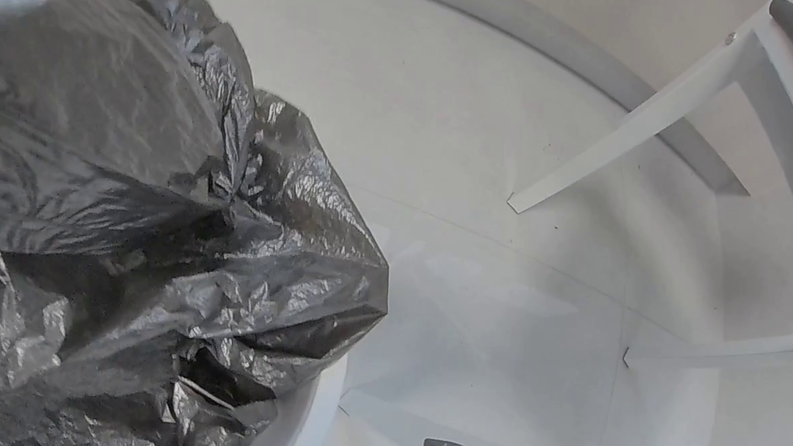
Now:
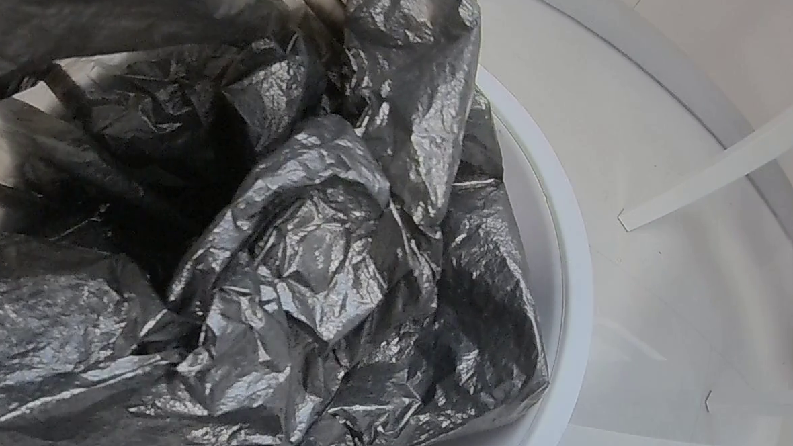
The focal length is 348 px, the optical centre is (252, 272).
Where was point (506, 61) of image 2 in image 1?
[389, 67]
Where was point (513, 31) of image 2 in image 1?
[398, 35]
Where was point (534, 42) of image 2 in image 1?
[420, 43]
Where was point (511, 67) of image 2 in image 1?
[394, 72]
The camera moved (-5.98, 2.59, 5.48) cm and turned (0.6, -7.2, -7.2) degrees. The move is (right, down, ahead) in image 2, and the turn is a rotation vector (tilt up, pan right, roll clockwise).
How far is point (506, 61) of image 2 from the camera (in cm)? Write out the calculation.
In image 1: (389, 67)
Lens distortion: too large to triangulate
Estimated depth ≈ 38.0 cm
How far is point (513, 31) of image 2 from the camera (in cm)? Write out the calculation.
In image 1: (398, 35)
Lens distortion: too large to triangulate
Estimated depth ≈ 39.1 cm
